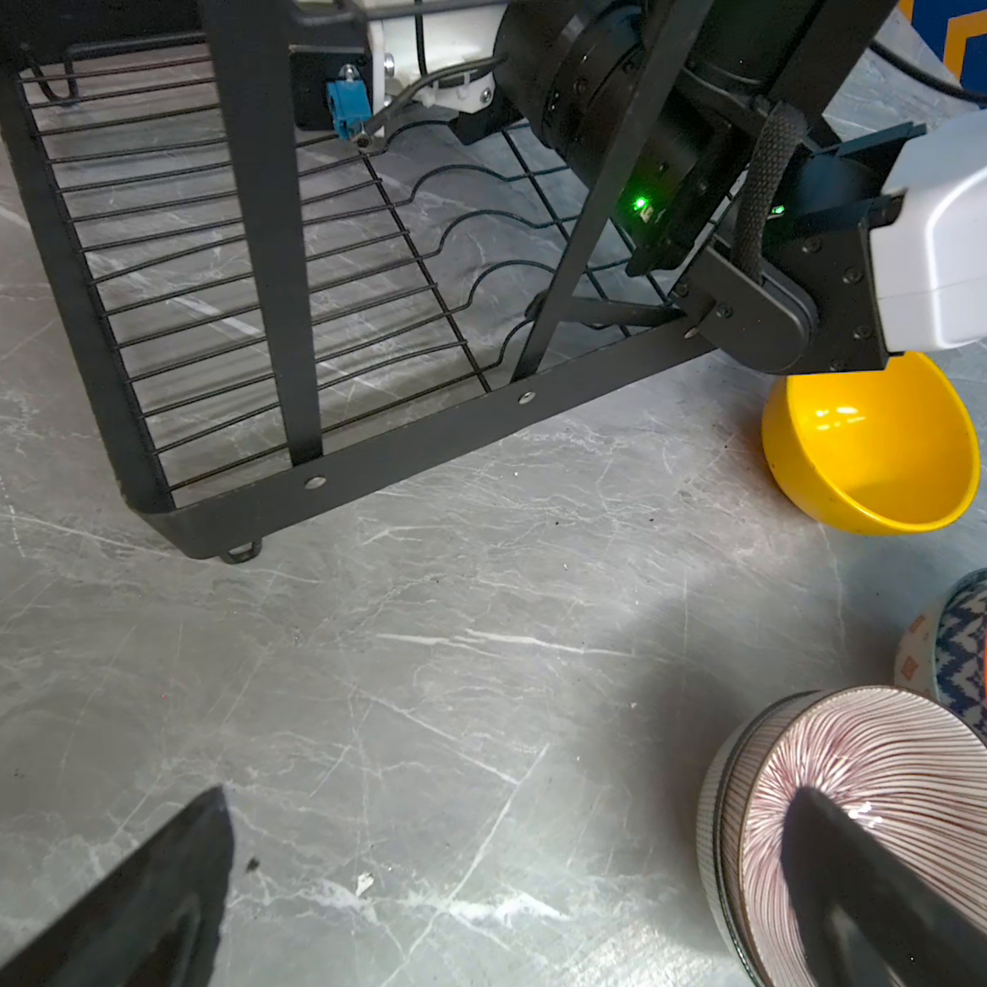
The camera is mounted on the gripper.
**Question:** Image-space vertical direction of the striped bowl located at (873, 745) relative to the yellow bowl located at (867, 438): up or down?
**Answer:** Down

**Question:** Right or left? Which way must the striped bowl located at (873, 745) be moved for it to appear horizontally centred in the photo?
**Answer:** Left

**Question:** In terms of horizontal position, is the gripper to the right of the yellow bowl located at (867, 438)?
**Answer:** No

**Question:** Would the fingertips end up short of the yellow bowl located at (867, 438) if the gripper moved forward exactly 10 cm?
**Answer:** Yes

